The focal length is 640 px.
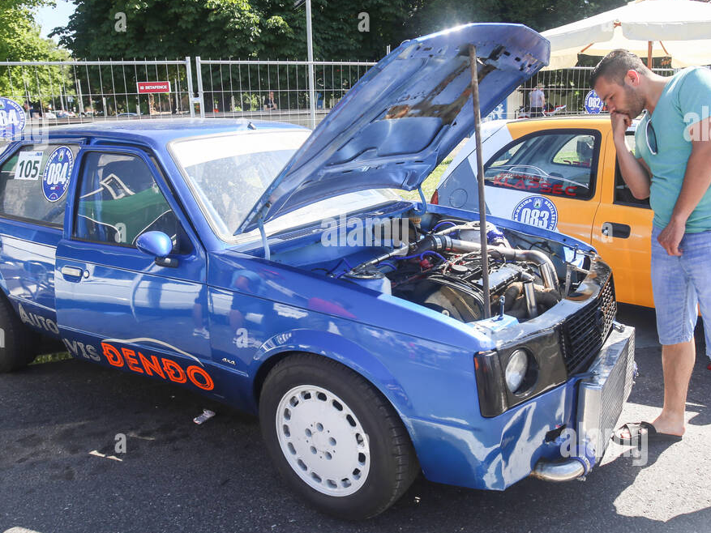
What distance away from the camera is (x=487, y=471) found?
2407 millimetres

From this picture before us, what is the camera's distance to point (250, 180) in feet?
11.5

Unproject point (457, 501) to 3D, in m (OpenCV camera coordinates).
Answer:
(0.48, 1.09, 2.96)

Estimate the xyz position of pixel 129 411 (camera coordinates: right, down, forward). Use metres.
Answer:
(-1.38, 0.89, 3.91)

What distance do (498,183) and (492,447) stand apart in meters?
3.30

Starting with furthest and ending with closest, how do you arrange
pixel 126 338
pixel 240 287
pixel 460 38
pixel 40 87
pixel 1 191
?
pixel 40 87
pixel 1 191
pixel 126 338
pixel 240 287
pixel 460 38

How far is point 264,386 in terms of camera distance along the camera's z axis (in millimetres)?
2864

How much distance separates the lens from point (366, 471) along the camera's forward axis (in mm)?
2626

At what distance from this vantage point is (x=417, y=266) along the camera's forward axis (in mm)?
3256

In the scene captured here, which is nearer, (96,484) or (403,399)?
(403,399)

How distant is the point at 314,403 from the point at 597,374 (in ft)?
3.97

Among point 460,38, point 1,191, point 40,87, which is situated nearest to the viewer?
point 460,38

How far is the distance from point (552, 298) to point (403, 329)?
0.93 meters

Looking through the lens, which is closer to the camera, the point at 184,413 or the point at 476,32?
the point at 476,32

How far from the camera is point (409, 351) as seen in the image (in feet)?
7.97

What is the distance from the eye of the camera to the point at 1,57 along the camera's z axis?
2143cm

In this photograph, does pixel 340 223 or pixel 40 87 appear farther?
pixel 40 87

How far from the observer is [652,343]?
472 cm

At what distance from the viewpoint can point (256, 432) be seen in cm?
361

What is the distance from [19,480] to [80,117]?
30.9ft

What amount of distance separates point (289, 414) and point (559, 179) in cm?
317

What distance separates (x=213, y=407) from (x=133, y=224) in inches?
48.3

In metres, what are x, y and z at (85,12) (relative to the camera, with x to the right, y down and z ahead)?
(-9.92, -9.34, 23.77)
